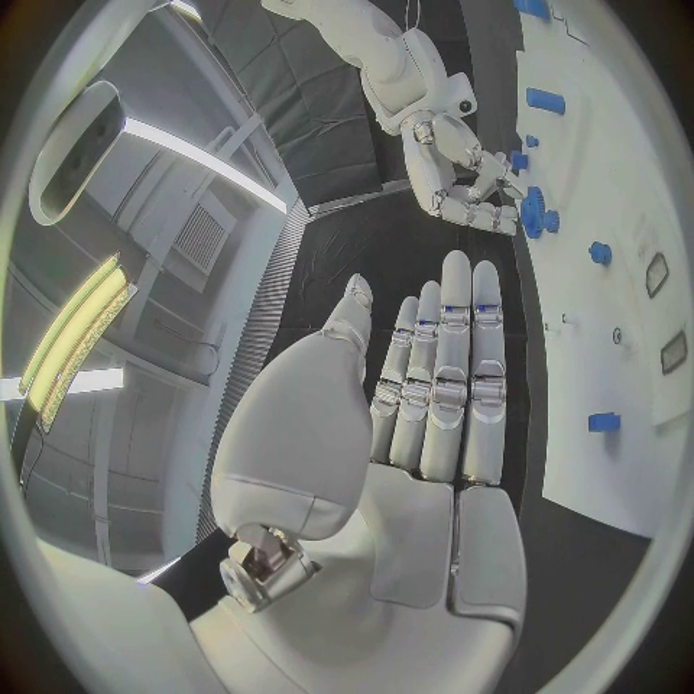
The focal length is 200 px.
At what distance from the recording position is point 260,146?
1855 millimetres

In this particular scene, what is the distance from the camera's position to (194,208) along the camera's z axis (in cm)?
133.4

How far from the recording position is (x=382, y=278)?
0.905 m

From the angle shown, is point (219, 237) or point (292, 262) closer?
point (292, 262)

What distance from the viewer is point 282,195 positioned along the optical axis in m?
1.872

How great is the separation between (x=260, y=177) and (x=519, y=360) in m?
2.904

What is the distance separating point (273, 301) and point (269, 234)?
758 mm

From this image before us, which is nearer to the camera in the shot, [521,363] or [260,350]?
[521,363]

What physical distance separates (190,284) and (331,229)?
145.6 centimetres

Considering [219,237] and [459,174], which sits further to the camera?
[219,237]

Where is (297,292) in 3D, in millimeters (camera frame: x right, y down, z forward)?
(-329, -284, 1169)

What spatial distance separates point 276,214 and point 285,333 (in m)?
1.267

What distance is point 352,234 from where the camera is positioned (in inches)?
43.18

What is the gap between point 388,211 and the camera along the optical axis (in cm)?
102.5

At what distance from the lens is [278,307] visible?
1.231 m

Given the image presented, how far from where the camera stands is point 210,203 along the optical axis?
1.460m

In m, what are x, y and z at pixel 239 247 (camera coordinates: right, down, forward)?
(-1.249, -0.920, 1.892)

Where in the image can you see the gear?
[531,211]
